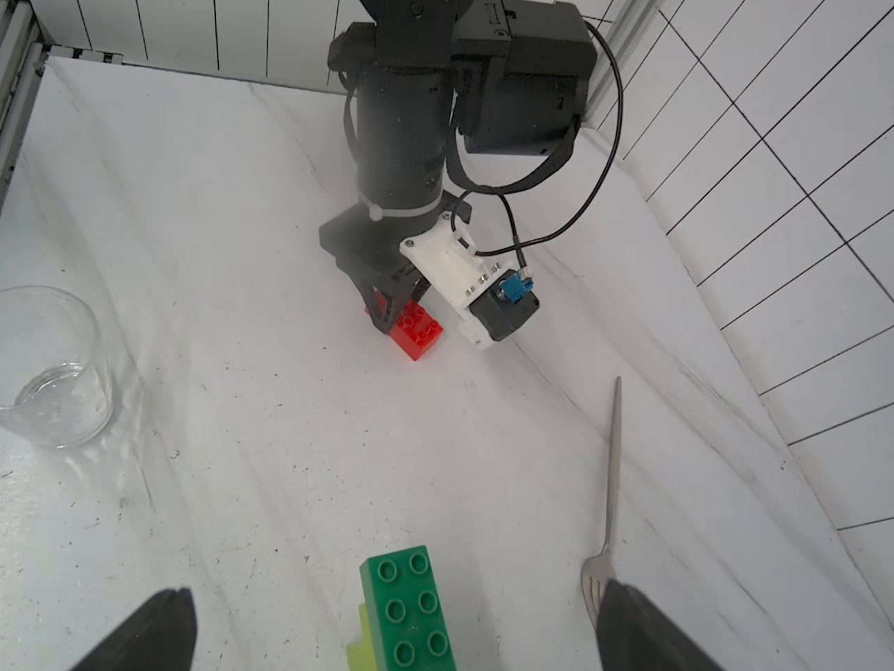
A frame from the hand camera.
In the camera image, is the green block @ (413,642) up or down from the fork @ (613,465)?
down
Toward the green block @ (413,642): must the fork @ (613,465) shift left or right in the frame?
left
If the gripper picked up the fork @ (613,465), would it bring it closer to the camera or farther from the camera to place it at the green block @ (413,642)?
closer
